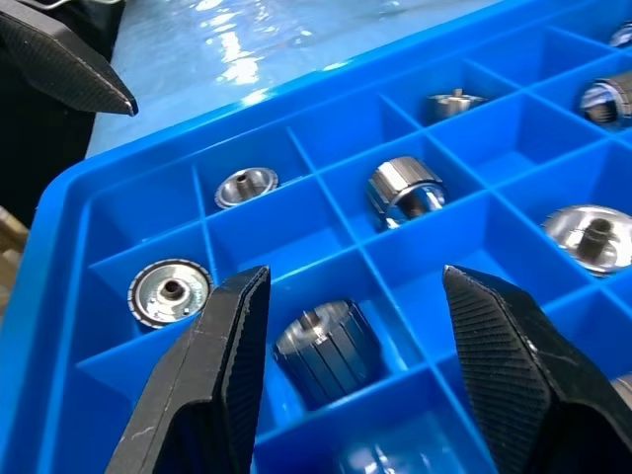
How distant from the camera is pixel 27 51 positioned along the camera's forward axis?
0.116 metres

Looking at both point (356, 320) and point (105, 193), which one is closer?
point (356, 320)

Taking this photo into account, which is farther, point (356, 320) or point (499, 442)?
point (356, 320)

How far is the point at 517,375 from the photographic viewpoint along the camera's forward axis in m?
0.068

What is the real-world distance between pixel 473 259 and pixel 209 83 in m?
0.302

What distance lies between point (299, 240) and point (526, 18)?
163 millimetres

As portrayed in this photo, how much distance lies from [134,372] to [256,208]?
0.257 feet

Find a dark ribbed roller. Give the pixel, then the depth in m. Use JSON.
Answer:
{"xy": [326, 356], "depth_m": 0.131}

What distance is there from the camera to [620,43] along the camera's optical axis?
0.641 ft

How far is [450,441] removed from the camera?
11.5 centimetres

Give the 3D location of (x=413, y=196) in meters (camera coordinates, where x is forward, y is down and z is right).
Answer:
(0.163, -0.018, 0.043)

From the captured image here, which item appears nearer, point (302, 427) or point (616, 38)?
point (302, 427)

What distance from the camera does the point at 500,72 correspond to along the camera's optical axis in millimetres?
206

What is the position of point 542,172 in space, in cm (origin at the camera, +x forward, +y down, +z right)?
(14.7, -2.6, 8.9)

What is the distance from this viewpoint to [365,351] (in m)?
0.134

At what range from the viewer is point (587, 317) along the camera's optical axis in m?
0.119

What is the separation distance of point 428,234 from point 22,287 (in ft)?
0.481

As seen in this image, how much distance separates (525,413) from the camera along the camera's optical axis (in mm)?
66
